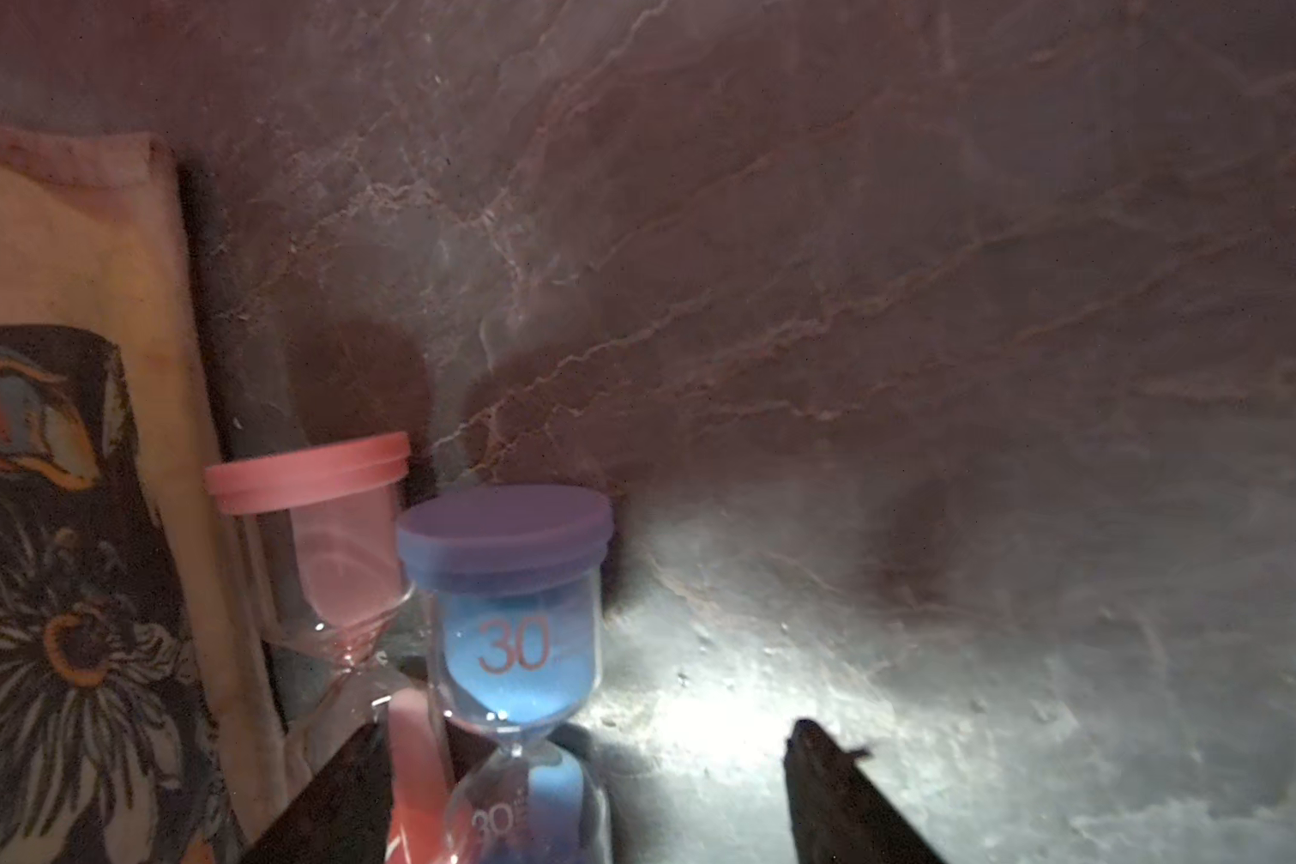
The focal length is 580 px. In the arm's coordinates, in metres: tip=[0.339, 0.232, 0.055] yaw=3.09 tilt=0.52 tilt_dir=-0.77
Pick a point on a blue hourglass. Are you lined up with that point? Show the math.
Blue hourglass: at (519, 643)
Where the gripper would land: (658, 647)
Offset right in the image ≈ -0.016 m
Offset up in the image ≈ 0.014 m
Image right, in the arm's axes = (cos(yaw), sin(yaw)) = (cos(3.09), sin(3.09)) = (-0.999, 0.052)
Image up, in the arm's axes = (-sin(yaw), cos(yaw)) = (-0.052, -0.999)
Move = offset right × image right + offset up × image up = -0.016 × (-0.999, 0.052) + 0.014 × (-0.052, -0.999) = (0.015, -0.015) m
Goal = tip + move = (0.339, 0.232) + (0.015, -0.015) = (0.354, 0.217) m
Length of the move = √(0.015² + (-0.015)²) = 0.021 m
Lined up (within 0.02 m)? 0.021 ≥ 0.02, so no
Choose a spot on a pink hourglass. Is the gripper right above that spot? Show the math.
Pink hourglass: at (346, 545)
Where the gripper would land: (658, 647)
Offset right in the image ≈ -0.064 m
Offset up in the image ≈ 0.023 m
Image right, in the arm's axes = (cos(yaw), sin(yaw)) = (cos(3.09), sin(3.09)) = (-0.999, 0.052)
Image up, in the arm's axes = (-sin(yaw), cos(yaw)) = (-0.052, -0.999)
Move = offset right × image right + offset up × image up = -0.064 × (-0.999, 0.052) + 0.023 × (-0.052, -0.999) = (0.063, -0.026) m
Goal = tip + move = (0.339, 0.232) + (0.063, -0.026) = (0.402, 0.206) m
Length of the move = √(0.063² + (-0.026)²) = 0.068 m
Lined up (within 0.02 m)? 0.068 ≥ 0.02, so no
